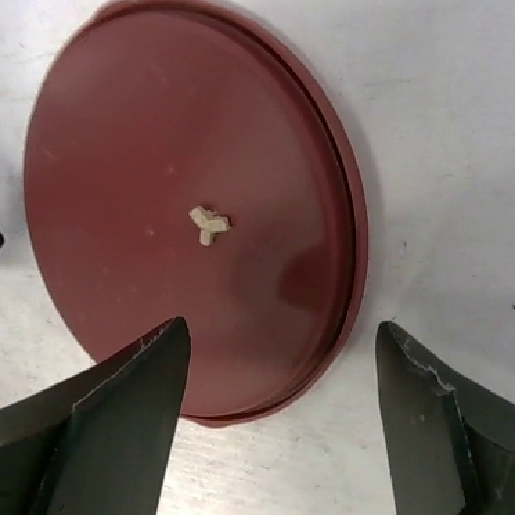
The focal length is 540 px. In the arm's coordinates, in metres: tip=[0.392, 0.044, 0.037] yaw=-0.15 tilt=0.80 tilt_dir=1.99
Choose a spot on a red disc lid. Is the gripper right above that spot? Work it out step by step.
Red disc lid: pixel (175, 112)
Going straight down, the gripper lands at: (301, 322)
Error right in the picture ≈ -0.042 m
Error up in the picture ≈ 0.059 m
Picture right, in the arm's axes = (cos(yaw), sin(yaw)) = (cos(-0.15), sin(-0.15)) = (0.989, -0.149)
Picture up, in the arm's axes = (-sin(yaw), cos(yaw)) = (0.149, 0.989)
Move = error right × picture right + error up × picture up = -0.042 × (0.989, -0.149) + 0.059 × (0.149, 0.989) = (-0.033, 0.065) m
Target = tip + move = (0.392, 0.044) + (-0.033, 0.065) = (0.359, 0.109) m
Distance to move = √((-0.033)² + 0.065²) = 0.073 m
Lined up (within 0.02 m)? 0.073 ≥ 0.02, so no
